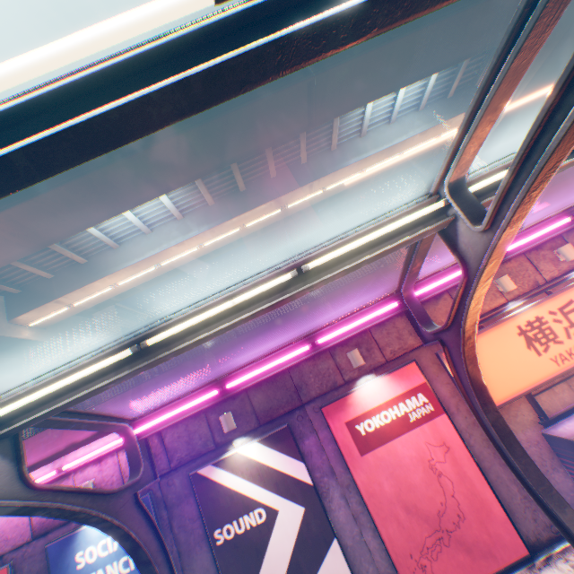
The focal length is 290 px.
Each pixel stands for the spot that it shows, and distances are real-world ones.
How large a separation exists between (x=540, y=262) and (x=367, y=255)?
684 centimetres

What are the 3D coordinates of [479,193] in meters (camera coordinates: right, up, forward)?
(2.86, 1.39, 4.27)

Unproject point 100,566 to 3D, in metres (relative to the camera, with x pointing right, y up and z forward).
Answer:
(-4.24, -6.37, 6.54)

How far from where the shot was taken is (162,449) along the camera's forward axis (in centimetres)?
725

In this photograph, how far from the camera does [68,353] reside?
18094 mm

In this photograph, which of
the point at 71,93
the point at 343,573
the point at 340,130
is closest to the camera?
the point at 71,93

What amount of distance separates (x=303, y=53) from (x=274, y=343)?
694 centimetres

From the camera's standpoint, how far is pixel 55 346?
1642cm

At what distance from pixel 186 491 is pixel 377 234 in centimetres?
739

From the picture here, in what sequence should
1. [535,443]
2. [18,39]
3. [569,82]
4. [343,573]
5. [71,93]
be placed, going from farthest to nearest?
[18,39] > [535,443] > [343,573] > [569,82] > [71,93]

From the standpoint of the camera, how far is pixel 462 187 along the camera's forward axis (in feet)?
12.8

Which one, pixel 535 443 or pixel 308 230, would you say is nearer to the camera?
pixel 535 443

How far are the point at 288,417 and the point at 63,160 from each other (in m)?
7.12

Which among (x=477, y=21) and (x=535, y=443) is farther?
(x=477, y=21)

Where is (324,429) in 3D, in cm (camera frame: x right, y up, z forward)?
(92, -352, 710)

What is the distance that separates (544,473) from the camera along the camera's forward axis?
6453 millimetres

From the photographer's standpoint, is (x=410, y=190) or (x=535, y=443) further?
(x=410, y=190)

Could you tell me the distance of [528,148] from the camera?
2709mm

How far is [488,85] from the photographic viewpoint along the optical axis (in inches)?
111

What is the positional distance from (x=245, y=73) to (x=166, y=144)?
31.3ft

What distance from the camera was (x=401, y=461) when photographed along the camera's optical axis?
6.64 metres

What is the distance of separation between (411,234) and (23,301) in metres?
17.9

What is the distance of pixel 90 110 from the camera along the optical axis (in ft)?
4.80
